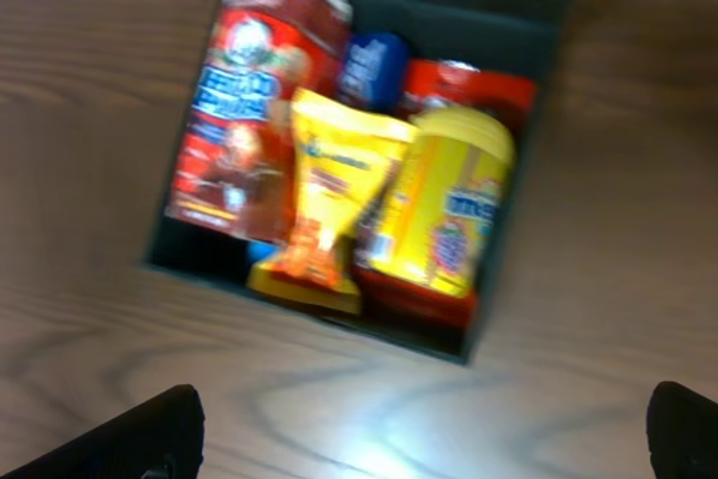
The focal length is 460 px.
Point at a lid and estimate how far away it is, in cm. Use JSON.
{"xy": [462, 125], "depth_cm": 23.8}
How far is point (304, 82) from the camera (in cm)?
27.1
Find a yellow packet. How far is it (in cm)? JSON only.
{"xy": [354, 142], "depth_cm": 25.7}
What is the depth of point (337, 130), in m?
0.26
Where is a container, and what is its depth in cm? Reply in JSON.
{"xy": [498, 34], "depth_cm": 27.3}
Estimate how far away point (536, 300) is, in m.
0.31
